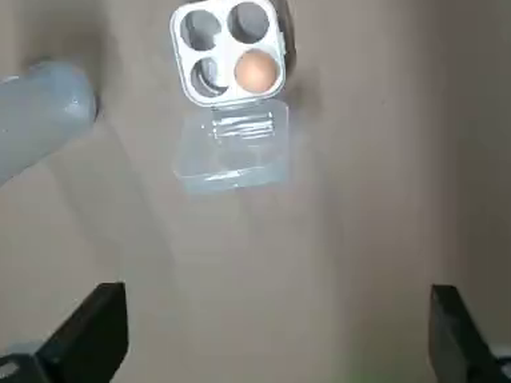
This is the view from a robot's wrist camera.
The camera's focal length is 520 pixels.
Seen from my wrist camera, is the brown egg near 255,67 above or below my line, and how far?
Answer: 2.4 inches up
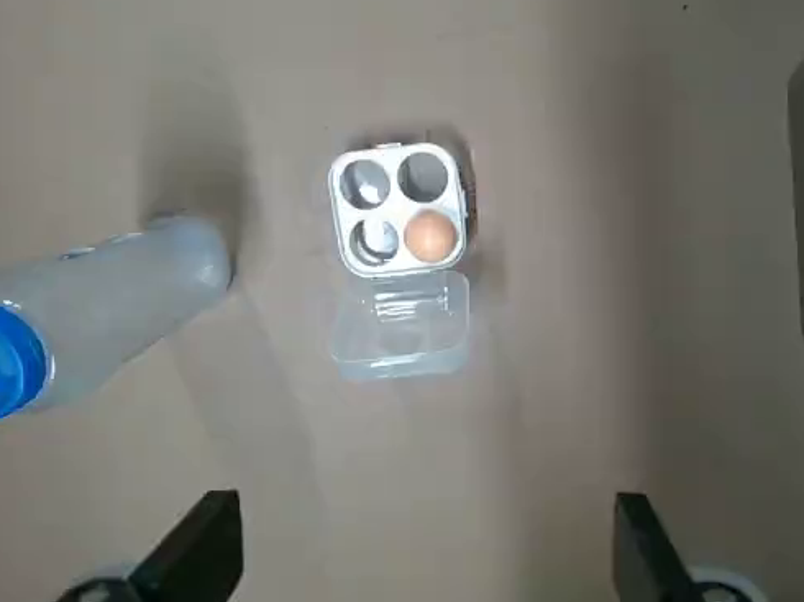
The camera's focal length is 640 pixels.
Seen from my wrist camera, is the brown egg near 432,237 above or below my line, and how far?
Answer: 2.1 inches up
